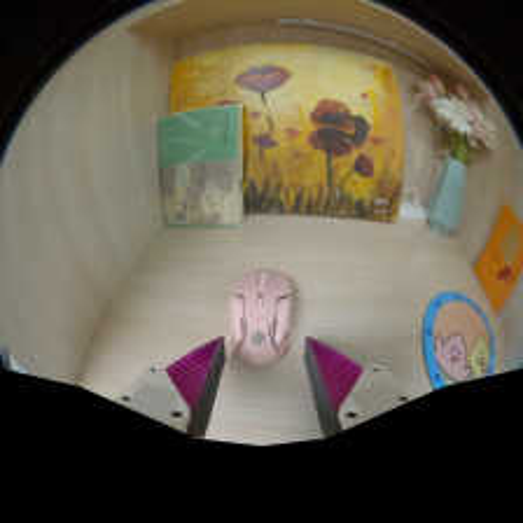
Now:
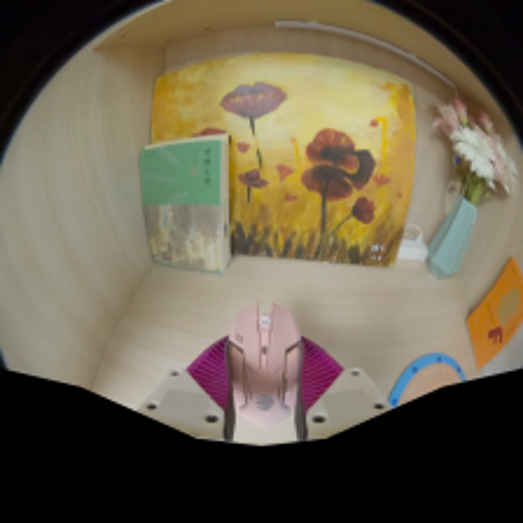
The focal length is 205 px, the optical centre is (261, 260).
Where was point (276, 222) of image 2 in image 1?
[287, 178]
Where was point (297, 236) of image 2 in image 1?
[307, 190]
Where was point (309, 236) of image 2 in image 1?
[318, 190]
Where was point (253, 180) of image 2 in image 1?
[265, 142]
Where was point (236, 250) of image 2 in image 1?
[250, 208]
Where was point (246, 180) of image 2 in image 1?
[258, 142]
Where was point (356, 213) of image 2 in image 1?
[357, 168]
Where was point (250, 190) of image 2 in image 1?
[263, 150]
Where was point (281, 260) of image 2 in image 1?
[293, 215]
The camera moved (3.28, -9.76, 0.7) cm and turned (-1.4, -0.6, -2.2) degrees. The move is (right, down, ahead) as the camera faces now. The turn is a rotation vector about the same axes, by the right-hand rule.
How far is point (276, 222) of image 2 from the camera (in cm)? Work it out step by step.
Same point in image 1: (287, 178)
Lens distortion: too large to triangulate
Depth by eye ≈ 35.8 cm
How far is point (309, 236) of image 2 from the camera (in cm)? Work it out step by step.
Same point in image 1: (318, 190)
Lens distortion: too large to triangulate
Depth by eye ≈ 36.1 cm
